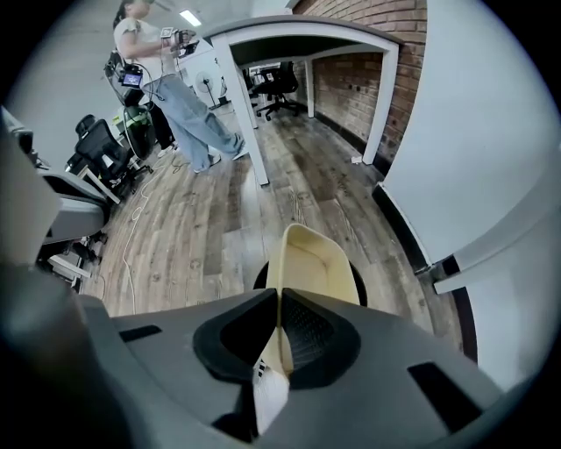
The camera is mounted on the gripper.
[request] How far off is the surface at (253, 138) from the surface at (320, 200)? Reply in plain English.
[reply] I get 436 millimeters.
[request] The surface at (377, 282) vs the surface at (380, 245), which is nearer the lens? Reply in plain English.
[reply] That's the surface at (377, 282).
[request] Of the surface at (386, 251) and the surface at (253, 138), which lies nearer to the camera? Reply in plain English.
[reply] The surface at (386, 251), I think.
